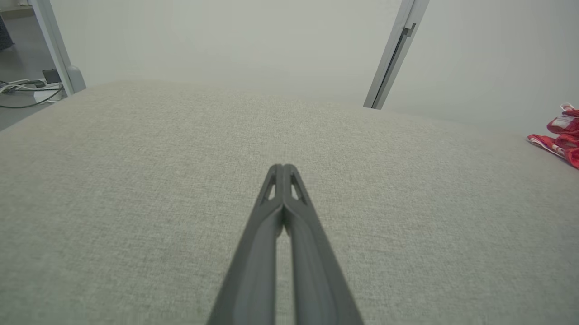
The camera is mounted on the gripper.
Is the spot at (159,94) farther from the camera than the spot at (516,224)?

Yes

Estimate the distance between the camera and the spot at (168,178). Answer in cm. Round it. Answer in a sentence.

The spot at (168,178) sits about 21 centimetres away.

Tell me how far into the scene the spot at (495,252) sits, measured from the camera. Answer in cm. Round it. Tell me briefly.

19 centimetres.

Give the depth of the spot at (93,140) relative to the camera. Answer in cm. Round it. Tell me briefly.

Somewhere near 24 centimetres.

